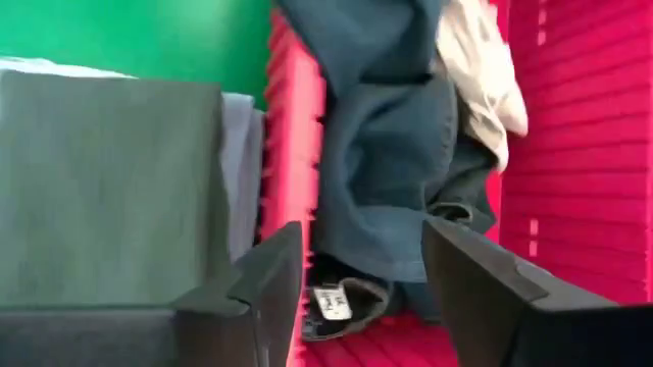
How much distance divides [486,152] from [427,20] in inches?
8.35

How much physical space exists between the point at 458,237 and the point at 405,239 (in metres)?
0.17

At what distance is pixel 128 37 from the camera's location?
0.35m

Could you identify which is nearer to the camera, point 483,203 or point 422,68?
point 422,68

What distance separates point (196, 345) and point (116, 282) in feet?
0.86

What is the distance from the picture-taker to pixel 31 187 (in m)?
0.26

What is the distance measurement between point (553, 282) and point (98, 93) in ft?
1.10

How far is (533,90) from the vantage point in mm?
482

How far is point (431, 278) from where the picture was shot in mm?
98

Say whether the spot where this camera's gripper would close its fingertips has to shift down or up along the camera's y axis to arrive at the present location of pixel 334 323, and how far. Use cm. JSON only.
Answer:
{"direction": "down", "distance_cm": 11.4}

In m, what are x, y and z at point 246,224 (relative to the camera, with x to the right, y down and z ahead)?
(-0.086, 0.042, 0.348)

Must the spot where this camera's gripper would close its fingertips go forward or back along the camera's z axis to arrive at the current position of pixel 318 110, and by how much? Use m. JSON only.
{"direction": "forward", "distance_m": 0.117}

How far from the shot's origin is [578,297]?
0.199 feet

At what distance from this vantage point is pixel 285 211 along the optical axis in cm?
21.1

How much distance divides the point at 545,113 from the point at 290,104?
0.41 meters

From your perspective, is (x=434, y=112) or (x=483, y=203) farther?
(x=483, y=203)

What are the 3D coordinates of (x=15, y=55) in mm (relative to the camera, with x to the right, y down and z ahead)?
(-299, -123, 315)

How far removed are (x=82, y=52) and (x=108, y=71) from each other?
3.0 cm

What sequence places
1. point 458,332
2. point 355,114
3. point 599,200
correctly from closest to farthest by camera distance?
point 458,332 < point 355,114 < point 599,200

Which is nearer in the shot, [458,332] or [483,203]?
[458,332]

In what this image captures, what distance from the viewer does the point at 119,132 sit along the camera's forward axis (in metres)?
0.28

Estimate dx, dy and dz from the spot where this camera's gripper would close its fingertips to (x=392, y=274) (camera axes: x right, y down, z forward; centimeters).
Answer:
(3.9, 5.1, 14.7)

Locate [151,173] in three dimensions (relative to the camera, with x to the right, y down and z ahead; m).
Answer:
(-0.150, -0.009, 0.279)

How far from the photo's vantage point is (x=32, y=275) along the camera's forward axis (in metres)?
0.26

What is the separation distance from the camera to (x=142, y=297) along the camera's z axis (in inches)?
10.74

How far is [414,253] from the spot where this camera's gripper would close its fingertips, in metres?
0.16

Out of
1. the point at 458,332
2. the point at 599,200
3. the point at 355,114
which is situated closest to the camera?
the point at 458,332
